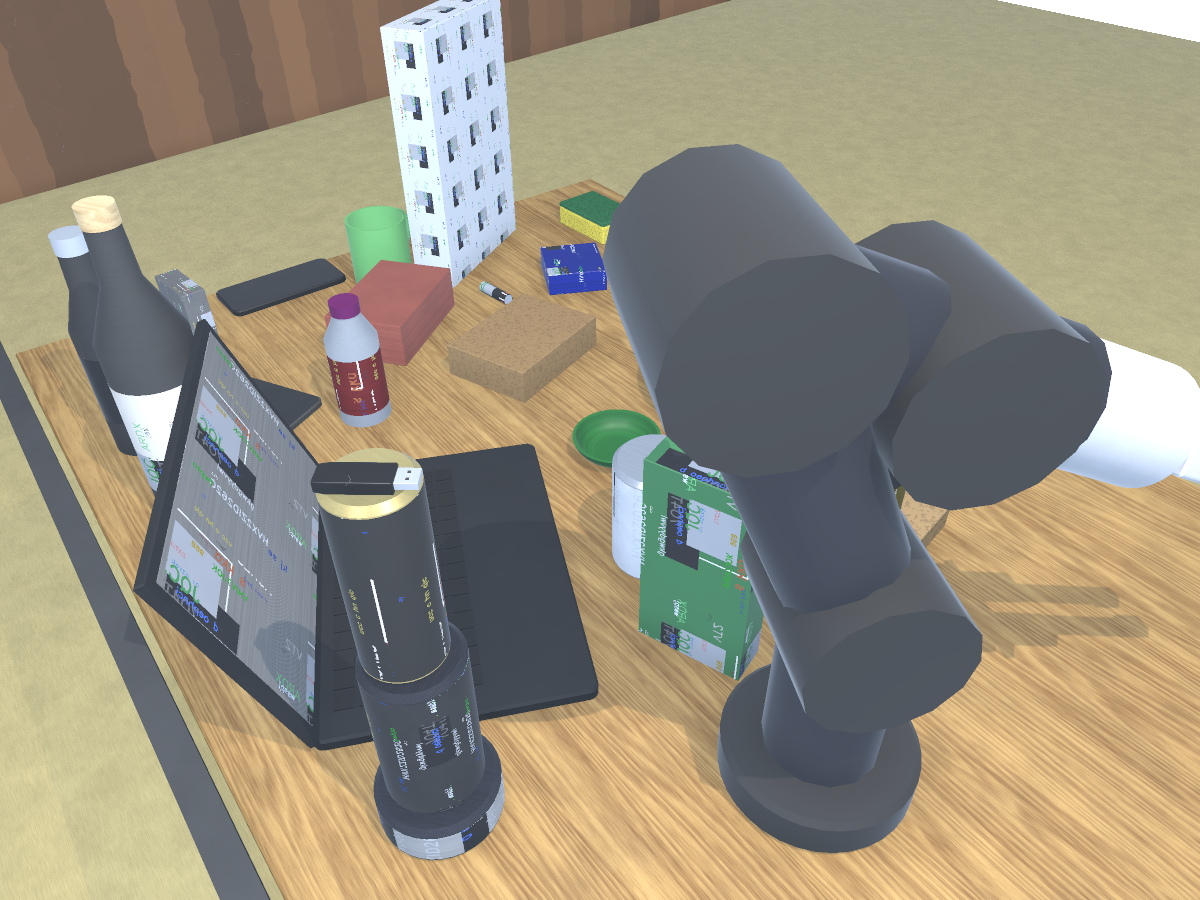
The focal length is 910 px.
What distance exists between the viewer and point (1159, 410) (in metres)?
0.468

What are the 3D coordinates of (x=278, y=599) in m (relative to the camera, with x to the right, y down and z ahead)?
(-0.241, 0.112, 0.686)

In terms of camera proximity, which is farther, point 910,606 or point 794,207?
point 910,606

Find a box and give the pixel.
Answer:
(695, 565)

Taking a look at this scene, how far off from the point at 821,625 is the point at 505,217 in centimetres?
95.4

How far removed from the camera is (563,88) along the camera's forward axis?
3.820m

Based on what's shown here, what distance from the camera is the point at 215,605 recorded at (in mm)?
597

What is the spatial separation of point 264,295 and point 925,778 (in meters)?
0.954

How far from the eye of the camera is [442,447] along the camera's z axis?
94.1cm

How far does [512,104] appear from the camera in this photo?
3664mm

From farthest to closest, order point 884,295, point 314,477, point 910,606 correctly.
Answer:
point 910,606 → point 314,477 → point 884,295

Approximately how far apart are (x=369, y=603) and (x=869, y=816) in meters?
0.348

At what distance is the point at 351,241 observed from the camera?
1169mm

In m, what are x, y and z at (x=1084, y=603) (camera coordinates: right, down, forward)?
(0.408, 0.129, 0.769)

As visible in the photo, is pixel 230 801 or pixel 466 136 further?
pixel 230 801

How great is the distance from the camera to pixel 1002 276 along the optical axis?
440 mm

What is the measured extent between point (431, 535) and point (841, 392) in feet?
0.737

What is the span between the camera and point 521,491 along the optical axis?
86.8 centimetres
